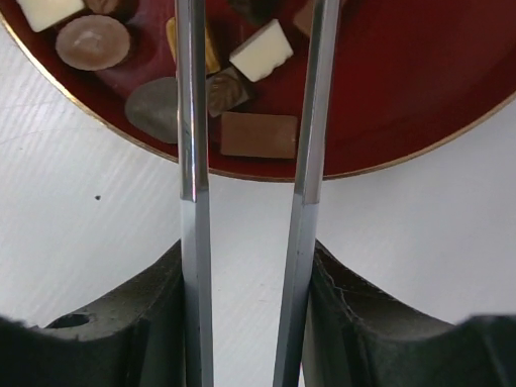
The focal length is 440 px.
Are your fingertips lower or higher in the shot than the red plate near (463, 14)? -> lower
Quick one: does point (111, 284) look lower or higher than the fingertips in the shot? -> lower
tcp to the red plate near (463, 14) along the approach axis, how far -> about 4.6 inches
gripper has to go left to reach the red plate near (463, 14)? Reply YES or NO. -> NO
